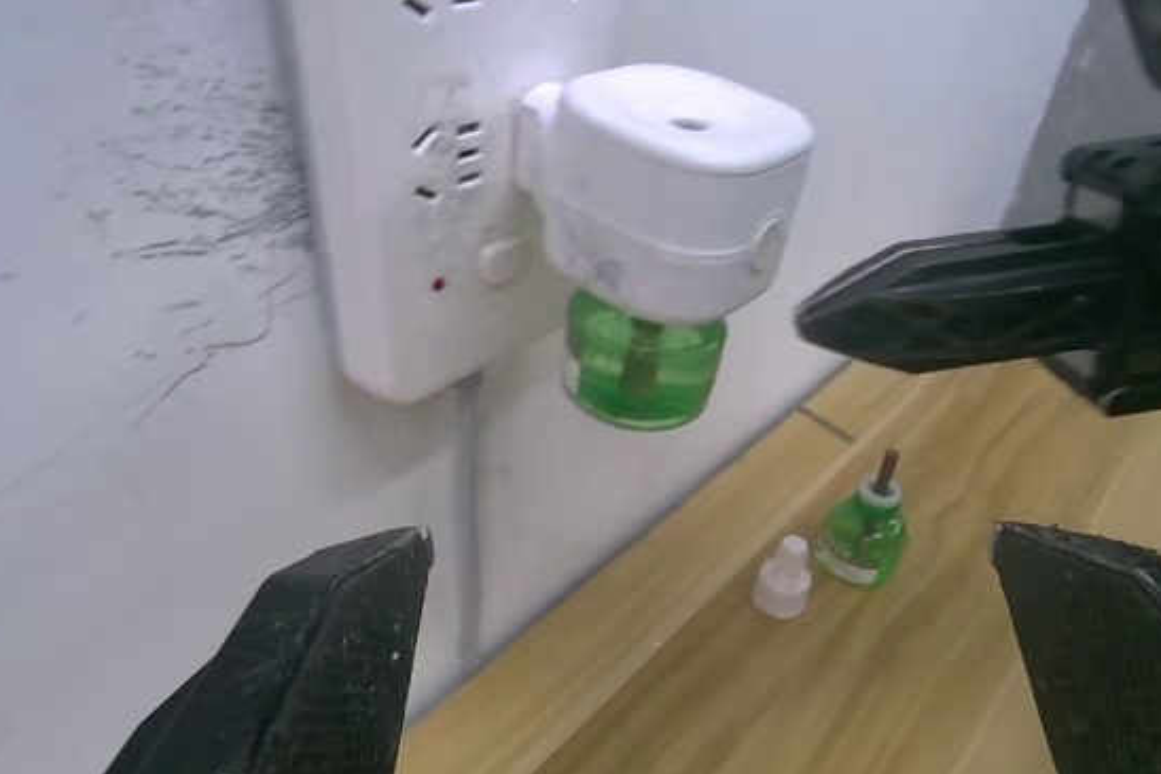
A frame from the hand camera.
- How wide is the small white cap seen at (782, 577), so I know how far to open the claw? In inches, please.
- 1.0 inches
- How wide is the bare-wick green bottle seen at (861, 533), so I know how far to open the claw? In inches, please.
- 1.5 inches
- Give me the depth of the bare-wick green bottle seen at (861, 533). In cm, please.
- 43.1 centimeters
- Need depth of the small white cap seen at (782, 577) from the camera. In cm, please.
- 41.2 centimeters
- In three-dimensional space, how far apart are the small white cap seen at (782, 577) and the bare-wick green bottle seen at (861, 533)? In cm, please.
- 5.1 centimeters
